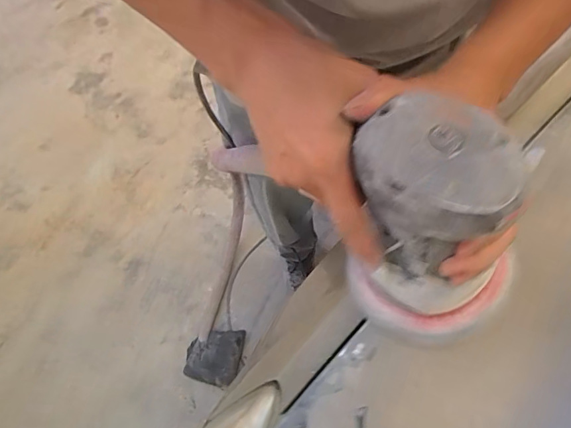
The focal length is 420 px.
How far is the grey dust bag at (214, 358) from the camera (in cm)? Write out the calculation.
Opposite edges: (185, 358), (241, 358)
Real size ≈ 16.3 cm
Apparent size = 241 − 185 = 56 px
Distance = focal length × real size / apparent size = 420 × 16.3 / 56 = 122.2 cm
